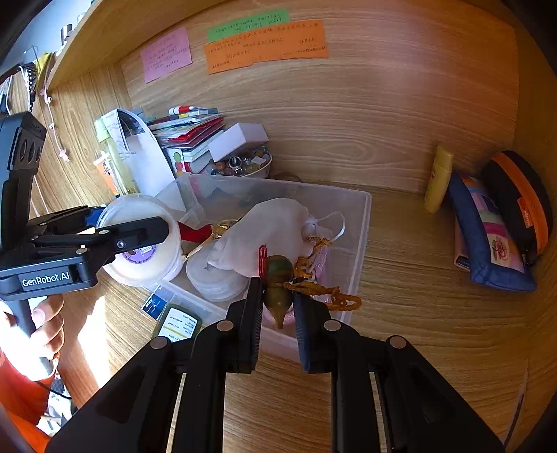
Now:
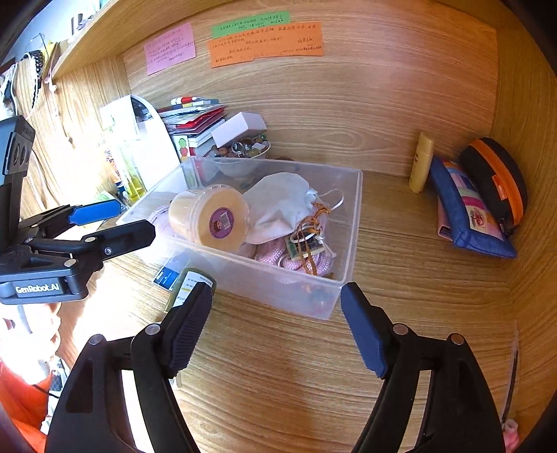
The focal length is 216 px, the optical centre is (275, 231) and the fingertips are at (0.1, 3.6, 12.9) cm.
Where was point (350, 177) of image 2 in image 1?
[357, 200]
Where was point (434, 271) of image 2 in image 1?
[448, 309]
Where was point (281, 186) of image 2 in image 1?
[276, 214]
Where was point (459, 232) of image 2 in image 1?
[478, 268]
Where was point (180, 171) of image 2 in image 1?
[175, 187]
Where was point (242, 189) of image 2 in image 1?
[240, 208]
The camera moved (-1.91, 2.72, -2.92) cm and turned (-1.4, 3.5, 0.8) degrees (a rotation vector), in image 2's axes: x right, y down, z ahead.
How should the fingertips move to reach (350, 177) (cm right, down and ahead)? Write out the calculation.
In image 1: (357, 200)
Lens distortion: too large to triangulate
Depth ≈ 24.0 cm
Right of the camera ≈ 9.0 cm
Down from the camera ≈ -6.4 cm
From the fingertips = (right, down, depth) - fingertips = (9.0, -6.4, 24.0) - (0.1, 3.6, 12.9) = (8.9, -10.0, 11.1) cm
Between the fingers? no
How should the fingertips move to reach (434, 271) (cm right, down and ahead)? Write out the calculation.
In image 1: (448, 309)
Lens distortion: too large to triangulate
Depth ≈ 20.2 cm
Right of the camera ≈ 19.0 cm
Down from the camera ≈ 4.7 cm
From the fingertips = (right, down, depth) - fingertips = (19.0, 4.7, 20.2) - (0.1, 3.6, 12.9) = (18.9, 1.1, 7.3) cm
Between the fingers? no
